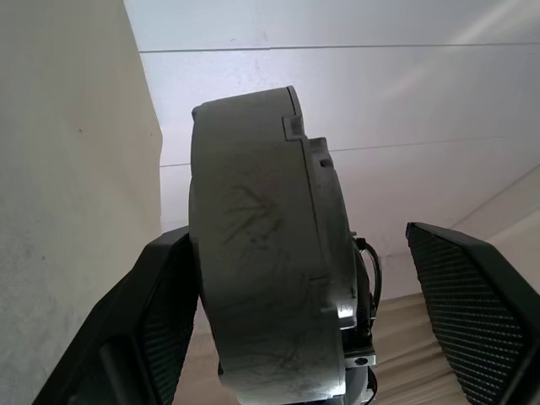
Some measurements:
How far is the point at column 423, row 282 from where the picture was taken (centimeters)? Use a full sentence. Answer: Relative to the camera, the point at column 423, row 282 sits at a depth of 9.3 cm.
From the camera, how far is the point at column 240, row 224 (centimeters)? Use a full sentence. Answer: The estimated depth of the point at column 240, row 224 from the camera is 8.3 cm.
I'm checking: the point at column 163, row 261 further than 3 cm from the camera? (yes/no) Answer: Yes
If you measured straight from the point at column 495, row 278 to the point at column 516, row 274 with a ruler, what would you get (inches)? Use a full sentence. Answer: The real-world distance between the point at column 495, row 278 and the point at column 516, row 274 is approximately 0.3 in.
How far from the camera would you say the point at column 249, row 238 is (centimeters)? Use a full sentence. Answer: Looking through the camera, the point at column 249, row 238 is about 8.2 cm away.
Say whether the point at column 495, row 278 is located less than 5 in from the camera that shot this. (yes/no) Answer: Yes
